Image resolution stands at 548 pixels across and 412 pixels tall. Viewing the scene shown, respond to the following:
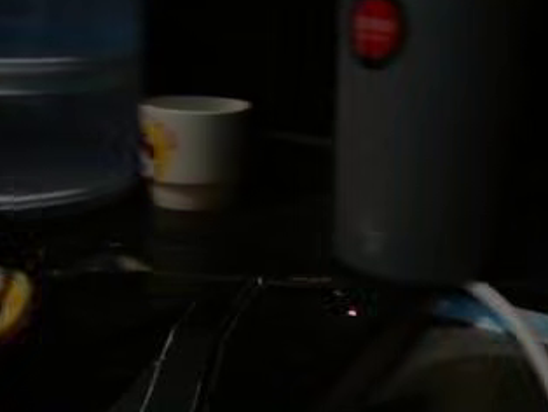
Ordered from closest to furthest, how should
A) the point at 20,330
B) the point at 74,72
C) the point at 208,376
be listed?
1. the point at 208,376
2. the point at 20,330
3. the point at 74,72

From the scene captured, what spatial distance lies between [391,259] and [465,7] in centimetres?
15.9

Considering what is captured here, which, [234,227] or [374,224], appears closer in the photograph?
[374,224]

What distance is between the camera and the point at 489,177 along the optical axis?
0.43 m

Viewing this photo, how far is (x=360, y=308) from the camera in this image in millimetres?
428

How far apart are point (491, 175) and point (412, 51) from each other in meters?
0.09

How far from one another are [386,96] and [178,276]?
0.555 feet

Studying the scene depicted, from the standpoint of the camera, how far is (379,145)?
0.43 m

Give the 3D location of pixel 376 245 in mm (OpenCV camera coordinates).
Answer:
(64, 24, 446)

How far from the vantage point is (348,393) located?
36.5cm

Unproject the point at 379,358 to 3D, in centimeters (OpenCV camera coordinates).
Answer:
(5.9, 8.5, 39.7)

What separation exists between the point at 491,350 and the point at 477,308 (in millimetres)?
32

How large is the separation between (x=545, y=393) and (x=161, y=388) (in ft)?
1.27

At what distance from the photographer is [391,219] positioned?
435 mm

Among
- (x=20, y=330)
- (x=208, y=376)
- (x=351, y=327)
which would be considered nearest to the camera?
(x=208, y=376)

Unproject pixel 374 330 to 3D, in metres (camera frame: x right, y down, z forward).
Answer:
(0.058, 0.071, 0.410)

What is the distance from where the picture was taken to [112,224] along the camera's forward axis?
0.54 meters

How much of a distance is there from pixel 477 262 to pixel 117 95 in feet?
1.02

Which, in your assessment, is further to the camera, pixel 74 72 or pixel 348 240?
pixel 74 72

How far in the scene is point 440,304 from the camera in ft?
1.50

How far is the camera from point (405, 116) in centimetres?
41.3

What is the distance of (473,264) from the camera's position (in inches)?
17.51

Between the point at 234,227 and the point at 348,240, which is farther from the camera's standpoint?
the point at 234,227
